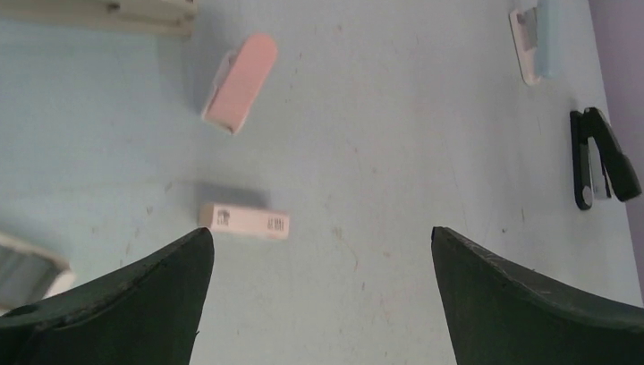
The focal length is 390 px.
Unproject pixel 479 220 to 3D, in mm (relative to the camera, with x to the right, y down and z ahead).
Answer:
(176, 42, 424)

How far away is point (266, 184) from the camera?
29.3 centimetres

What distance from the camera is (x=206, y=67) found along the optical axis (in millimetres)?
282

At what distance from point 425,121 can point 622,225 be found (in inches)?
18.49

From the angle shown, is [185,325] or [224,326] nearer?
[185,325]

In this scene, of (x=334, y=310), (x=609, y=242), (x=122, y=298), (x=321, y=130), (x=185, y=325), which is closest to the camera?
(x=122, y=298)

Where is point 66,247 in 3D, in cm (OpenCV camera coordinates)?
(-14.6, 3.7, 21.9)

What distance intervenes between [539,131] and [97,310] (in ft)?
1.89

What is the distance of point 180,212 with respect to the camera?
10.06 inches

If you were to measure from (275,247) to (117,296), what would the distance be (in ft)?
0.68

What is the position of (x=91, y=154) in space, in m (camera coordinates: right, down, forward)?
(-0.140, -0.017, 0.233)

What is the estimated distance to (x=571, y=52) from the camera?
621 millimetres

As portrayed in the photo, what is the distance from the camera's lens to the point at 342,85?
1.141 ft

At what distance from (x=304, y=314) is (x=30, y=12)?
262 millimetres

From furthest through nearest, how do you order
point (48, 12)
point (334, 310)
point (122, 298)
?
point (334, 310) > point (48, 12) > point (122, 298)

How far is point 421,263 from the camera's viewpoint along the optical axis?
36.7cm

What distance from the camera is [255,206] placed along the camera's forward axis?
0.934 ft

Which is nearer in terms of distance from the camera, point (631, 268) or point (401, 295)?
point (401, 295)

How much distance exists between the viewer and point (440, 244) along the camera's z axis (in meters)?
0.14

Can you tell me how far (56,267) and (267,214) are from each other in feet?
0.40

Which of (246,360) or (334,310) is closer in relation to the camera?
(246,360)

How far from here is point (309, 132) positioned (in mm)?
320

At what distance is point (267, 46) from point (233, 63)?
0.99 inches
